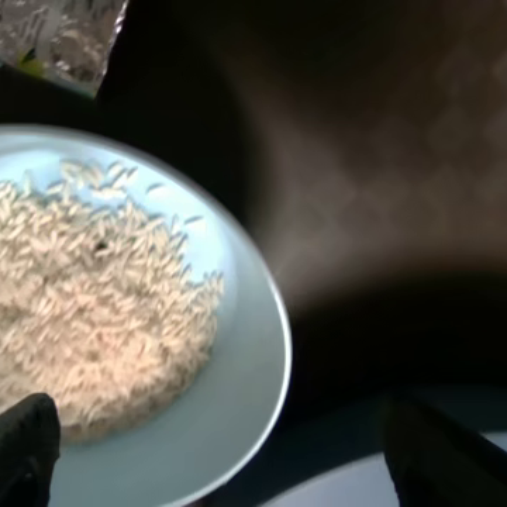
From the current fingertip position, the bowl @ (x=155, y=465) is reached by moving 2.0 centimeters left, 5.4 centimeters down and 3.1 centimeters forward.
